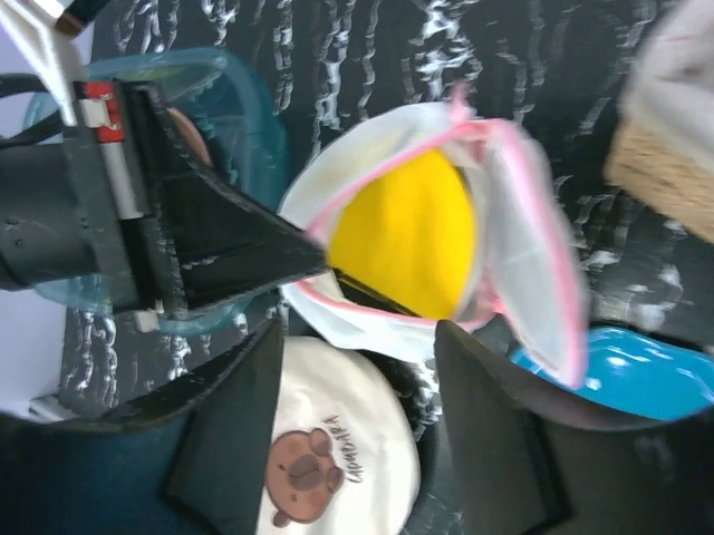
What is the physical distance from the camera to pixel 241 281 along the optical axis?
217 millimetres

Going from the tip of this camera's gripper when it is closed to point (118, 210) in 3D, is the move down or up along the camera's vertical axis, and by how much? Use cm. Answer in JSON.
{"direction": "up", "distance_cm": 4.3}

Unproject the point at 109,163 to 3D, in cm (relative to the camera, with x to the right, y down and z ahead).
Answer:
(-9.2, -4.0, 15.9)

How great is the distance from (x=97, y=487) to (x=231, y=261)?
0.166 meters

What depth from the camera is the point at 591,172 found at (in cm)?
30.8

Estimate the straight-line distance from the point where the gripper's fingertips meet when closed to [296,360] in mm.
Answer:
222

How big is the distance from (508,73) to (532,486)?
33.9 centimetres

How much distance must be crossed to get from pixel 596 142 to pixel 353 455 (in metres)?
0.289

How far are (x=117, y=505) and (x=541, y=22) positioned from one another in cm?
38.2

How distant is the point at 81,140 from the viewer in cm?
15.1

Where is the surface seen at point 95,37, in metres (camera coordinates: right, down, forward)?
(-0.356, -0.315, 0.578)

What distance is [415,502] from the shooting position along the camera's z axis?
37.1cm

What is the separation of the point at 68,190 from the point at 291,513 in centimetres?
25.7

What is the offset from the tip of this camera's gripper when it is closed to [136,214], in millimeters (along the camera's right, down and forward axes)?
(-85, -42, 19)

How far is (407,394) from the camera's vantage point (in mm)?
373

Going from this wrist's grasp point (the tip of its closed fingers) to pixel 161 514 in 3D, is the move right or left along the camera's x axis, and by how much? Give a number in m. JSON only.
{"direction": "left", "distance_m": 0.028}

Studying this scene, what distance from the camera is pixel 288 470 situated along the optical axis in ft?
1.041

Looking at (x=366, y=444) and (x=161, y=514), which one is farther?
(x=366, y=444)

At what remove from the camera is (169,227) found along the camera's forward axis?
183mm

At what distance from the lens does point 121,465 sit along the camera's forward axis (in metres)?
0.050

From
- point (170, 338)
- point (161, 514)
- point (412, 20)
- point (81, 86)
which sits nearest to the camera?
point (161, 514)

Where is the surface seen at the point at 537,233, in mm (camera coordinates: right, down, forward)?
(78, -17, 192)

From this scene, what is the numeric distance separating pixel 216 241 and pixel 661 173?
223 mm

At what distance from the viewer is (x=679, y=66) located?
0.138 m

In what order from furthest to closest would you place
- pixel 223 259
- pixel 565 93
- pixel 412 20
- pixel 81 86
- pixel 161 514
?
1. pixel 412 20
2. pixel 565 93
3. pixel 223 259
4. pixel 81 86
5. pixel 161 514

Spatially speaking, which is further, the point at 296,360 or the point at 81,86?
the point at 296,360
